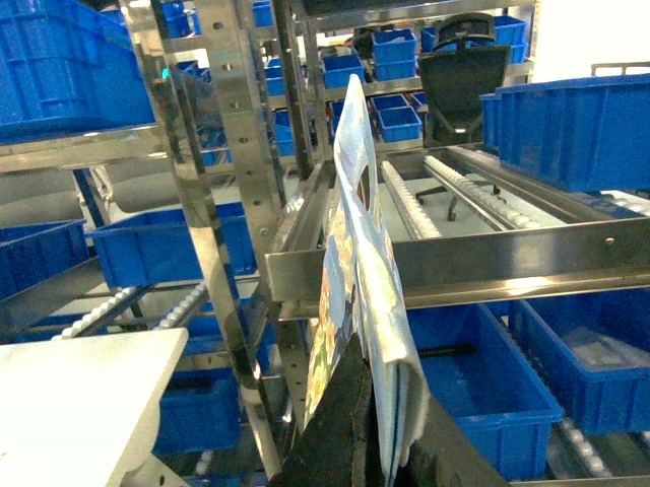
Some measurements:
- What is the distance between the camera and the surface at (55,416), in cm? Leave out the unit.
= 58.0
- From this vantage point, how far off is the surface at (133,17), in cm? Leave out the unit.
= 49.0
- Camera-to-surface at (77,144) range, in cm? Leave out the unit.
= 55.5
- What's the range from the camera to the surface at (114,28), in cm? Leave out the unit.
= 63.2
- From the surface at (216,226), how far is the surface at (255,390), in cm? Leave out the unit.
= 34.9
- For this image, determine the depth of the surface at (216,226). Report lengths in cm. Leave out the unit.
= 64.8
- What's nearer the camera in this picture, the surface at (10,56) or the surface at (255,390)?
= surface at (10,56)
